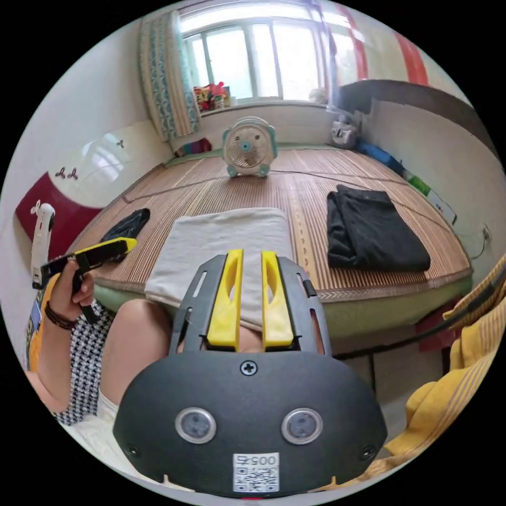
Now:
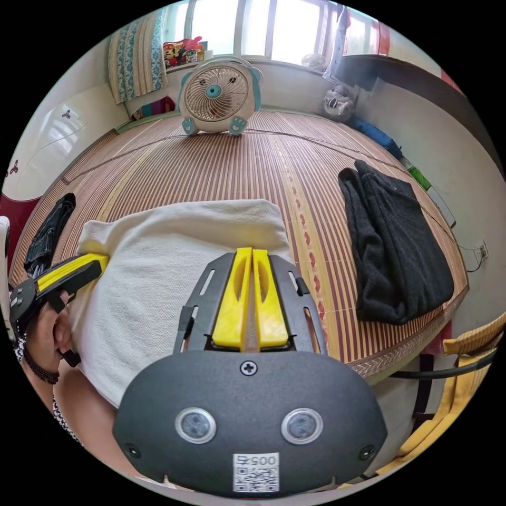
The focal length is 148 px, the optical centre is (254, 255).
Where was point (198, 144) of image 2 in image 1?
[240, 184]
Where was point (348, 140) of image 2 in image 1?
[349, 166]
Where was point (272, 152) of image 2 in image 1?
[286, 187]
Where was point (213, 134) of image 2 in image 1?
[248, 176]
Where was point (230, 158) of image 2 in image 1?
[260, 193]
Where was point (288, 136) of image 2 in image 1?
[298, 174]
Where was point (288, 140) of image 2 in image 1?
[298, 177]
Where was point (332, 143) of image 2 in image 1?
[332, 173]
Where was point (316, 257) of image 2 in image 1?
[305, 239]
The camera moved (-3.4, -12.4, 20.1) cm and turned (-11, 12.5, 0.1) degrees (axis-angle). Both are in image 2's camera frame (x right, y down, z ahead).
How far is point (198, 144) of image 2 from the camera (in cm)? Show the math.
Same point in image 1: (240, 184)
Lens distortion: too large to triangulate
Estimated depth ≈ 35.6 cm
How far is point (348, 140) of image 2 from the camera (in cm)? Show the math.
Same point in image 1: (349, 166)
Lens distortion: too large to triangulate
Estimated depth ≈ 52.4 cm
